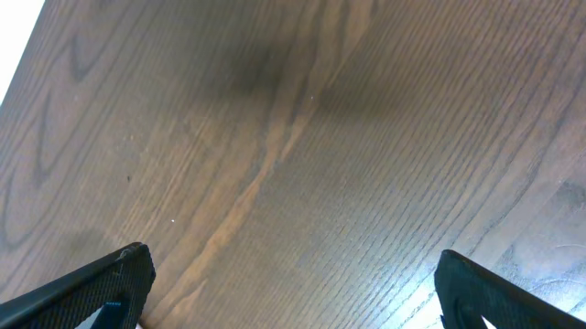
The distance separating the surface at (459, 121) and the surface at (358, 265) is roughly 14.1 cm.
The depth of the surface at (133, 122) is 32.3 cm.
Along the camera's viewing axis, the surface at (384, 34) is 24.0 cm out.
The distance between the lens and the surface at (579, 217) is 20.5 cm.
Of the surface at (247, 58) and the surface at (459, 121), the one in front from the camera's view is the surface at (459, 121).
